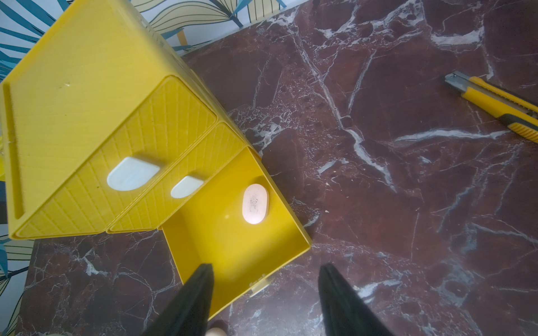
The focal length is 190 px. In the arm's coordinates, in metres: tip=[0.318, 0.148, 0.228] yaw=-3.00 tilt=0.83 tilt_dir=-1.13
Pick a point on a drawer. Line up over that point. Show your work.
Drawer: at (217, 148)
Spot straight below the gripper: (302, 249)
Gap right in the picture ≈ -0.094 m
Gap up in the picture ≈ 0.112 m
Picture right, in the arm's axes = (cos(yaw), sin(yaw)) = (cos(-3.00), sin(-3.00)) = (-0.990, -0.141)
Picture up, in the arm's axes = (-sin(yaw), cos(yaw)) = (0.141, -0.990)
Move = gap right * picture right + gap up * picture up = -0.094 * (-0.990, -0.141) + 0.112 * (0.141, -0.990) = (0.109, -0.098) m
Target = tip + move = (0.318, 0.148) + (0.109, -0.098) = (0.427, 0.050) m
Distance to move = sqrt(0.109^2 + (-0.098)^2) = 0.147 m
Lined up before the move (within 0.02 m)? 0.147 >= 0.02, so no
